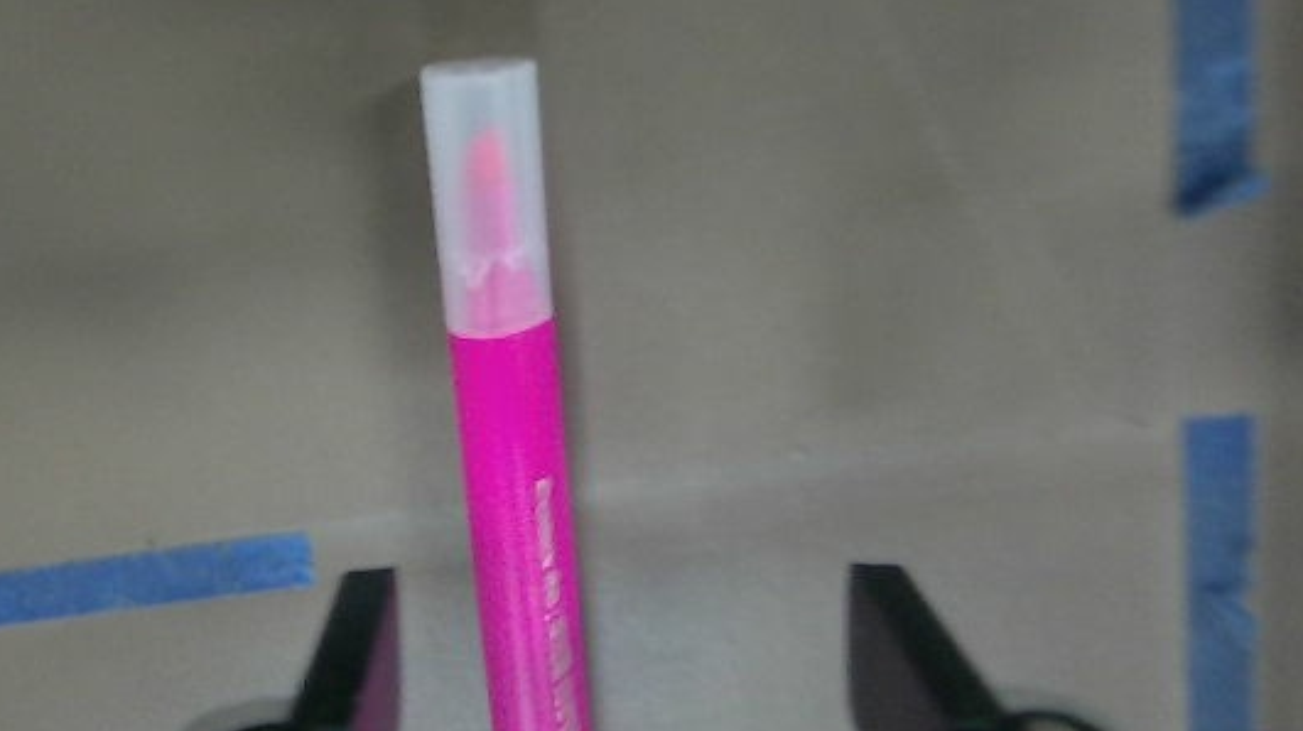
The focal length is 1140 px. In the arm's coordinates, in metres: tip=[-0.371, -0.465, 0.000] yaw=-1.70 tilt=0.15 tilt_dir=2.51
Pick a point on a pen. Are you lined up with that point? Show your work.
Pen: at (521, 553)
Going straight down, the gripper lands at: (620, 551)
Gap right in the picture ≈ -0.015 m
Gap up in the picture ≈ 0.005 m
Picture right, in the arm's axes = (cos(yaw), sin(yaw)) = (cos(-1.70), sin(-1.70)) = (-0.129, -0.992)
Picture up, in the arm's axes = (-sin(yaw), cos(yaw)) = (0.992, -0.129)
Move = gap right · picture right + gap up · picture up = -0.015 · (-0.129, -0.992) + 0.005 · (0.992, -0.129) = (0.007, 0.014) m
Target = tip + move = (-0.371, -0.465) + (0.007, 0.014) = (-0.364, -0.451) m
Distance to move = √(0.007² + 0.014²) = 0.016 m
Lined up (within 0.02 m)? 0.016 < 0.02, so yes
